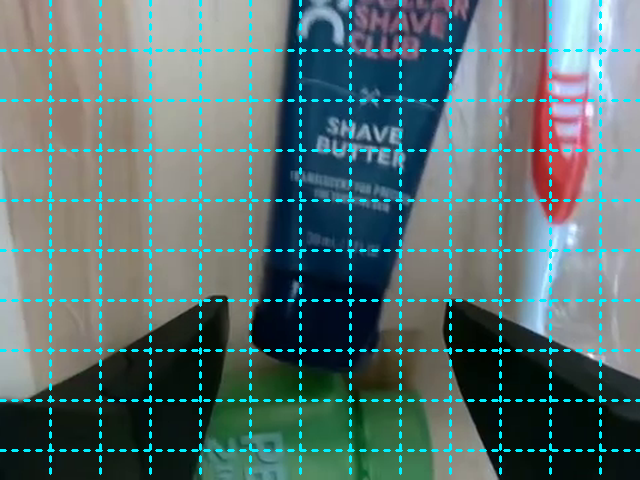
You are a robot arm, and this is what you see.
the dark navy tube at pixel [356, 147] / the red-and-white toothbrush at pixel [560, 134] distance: 46 millimetres.
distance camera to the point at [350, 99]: 90 millimetres.
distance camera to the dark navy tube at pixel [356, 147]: 92 millimetres.
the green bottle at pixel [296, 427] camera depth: 99 millimetres.
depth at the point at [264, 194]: 109 millimetres.
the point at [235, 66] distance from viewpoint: 104 millimetres.
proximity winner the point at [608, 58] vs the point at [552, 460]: The point at [552, 460].
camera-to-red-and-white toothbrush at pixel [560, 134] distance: 97 millimetres.
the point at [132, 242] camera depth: 112 millimetres.
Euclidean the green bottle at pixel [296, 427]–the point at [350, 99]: 74 millimetres.
